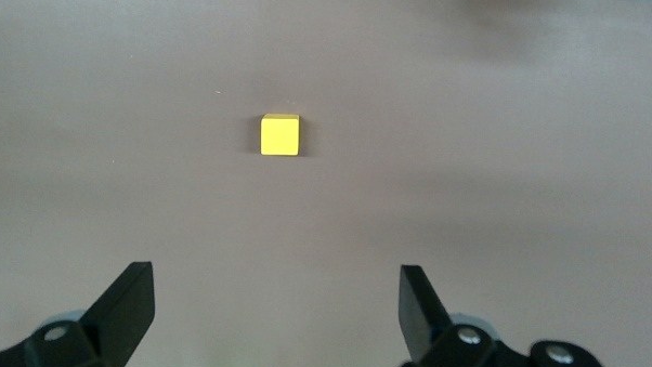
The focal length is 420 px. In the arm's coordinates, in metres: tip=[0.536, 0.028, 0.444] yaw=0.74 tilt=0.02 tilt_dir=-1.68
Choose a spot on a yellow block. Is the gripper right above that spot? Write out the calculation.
Yellow block: at (279, 134)
Spot straight below the gripper: (301, 125)
Error right in the image ≈ -0.027 m
Error up in the image ≈ -0.005 m
Image right, in the arm's axes = (cos(yaw), sin(yaw)) = (cos(0.74), sin(0.74)) = (0.738, 0.674)
Image up, in the arm's axes = (-sin(yaw), cos(yaw)) = (-0.674, 0.738)
Move = error right · image right + error up · image up = -0.027 · (0.738, 0.674) + (-0.005) · (-0.674, 0.738) = (-0.017, -0.022) m
Target = tip + move = (0.536, 0.028) + (-0.017, -0.022) = (0.519, 0.006) m
Distance to move = √((-0.017)² + (-0.022)²) = 0.028 m
Lined up (within 0.02 m)? 0.028 ≥ 0.02, so no
